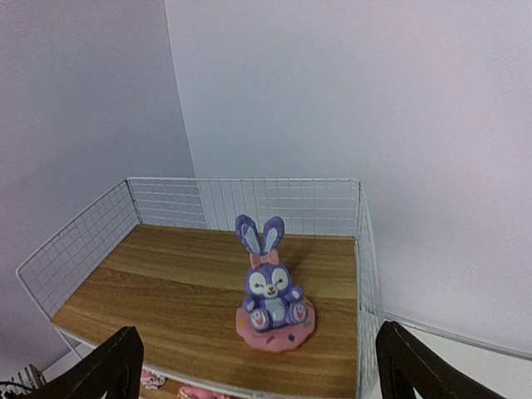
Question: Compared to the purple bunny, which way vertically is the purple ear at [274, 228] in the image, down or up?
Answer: up

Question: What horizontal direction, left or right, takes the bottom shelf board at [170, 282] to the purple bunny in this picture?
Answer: right

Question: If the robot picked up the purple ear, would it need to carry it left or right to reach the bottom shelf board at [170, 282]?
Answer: left

